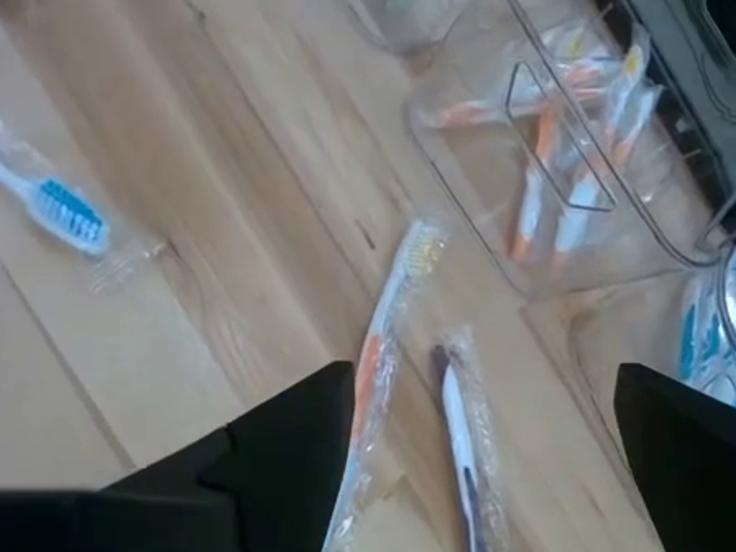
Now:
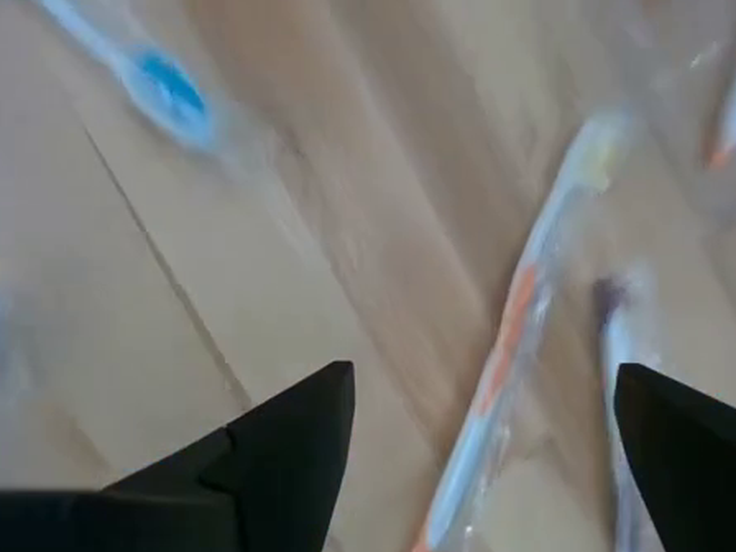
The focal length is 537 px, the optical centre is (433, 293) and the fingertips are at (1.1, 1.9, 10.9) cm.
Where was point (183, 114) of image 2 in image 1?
[79, 226]
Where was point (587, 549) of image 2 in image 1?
out of view
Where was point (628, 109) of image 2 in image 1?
[445, 212]
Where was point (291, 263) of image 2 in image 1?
[174, 347]
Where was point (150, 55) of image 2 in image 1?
[51, 181]
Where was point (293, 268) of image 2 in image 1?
[176, 352]
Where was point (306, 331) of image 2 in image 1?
[189, 406]
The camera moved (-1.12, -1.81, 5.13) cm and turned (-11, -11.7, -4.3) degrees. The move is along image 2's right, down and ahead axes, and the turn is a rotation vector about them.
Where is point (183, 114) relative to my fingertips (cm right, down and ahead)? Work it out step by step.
Same point in image 1: (79, 226)
Lens distortion: small
Corrected for the turn = (79, 226) rotated by (11, 11.7, 4.3) degrees = (217, 109)
Shift in x = 217 - 183 = 34 px
Pixels from centre = 217 - 433 = -216 px
Depth = (focal length * move right - pixels from centre * move ahead) / shift = (537 * (-1.12) - (-216) * 5.13) / 34 = (-601.44 - (-1108.08)) / 34 = 506.64 / 34 = 14.9 cm
Right of the camera ~ -7.1 cm
Down from the camera ~ -5.1 cm
From the fingertips = (right, down, depth) - fingertips = (-7.1, -5.1, 14.9) - (1.1, 1.9, 10.9) = (-8.2, -7.0, 4.0) cm
If I closed now, would that point be between the fingertips? no
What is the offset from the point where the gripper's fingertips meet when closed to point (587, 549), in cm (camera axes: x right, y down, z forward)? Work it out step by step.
Same point in image 1: out of view, so can't triangulate
Depth ~ 21.2 cm
Right of the camera = (x - centre x) * depth / focal length = (587 - 433) * 21.2 / 537 = 6.1 cm
Down from the camera = (y - centre y) * depth / focal length = (549 - 293) * 21.2 / 537 = 10.1 cm
From the fingertips = (right, down, depth) - fingertips = (6.1, 10.1, 21.2) - (1.1, 1.9, 10.9) = (5.0, 8.2, 10.3) cm
If I closed now, would that point be between the fingertips? no
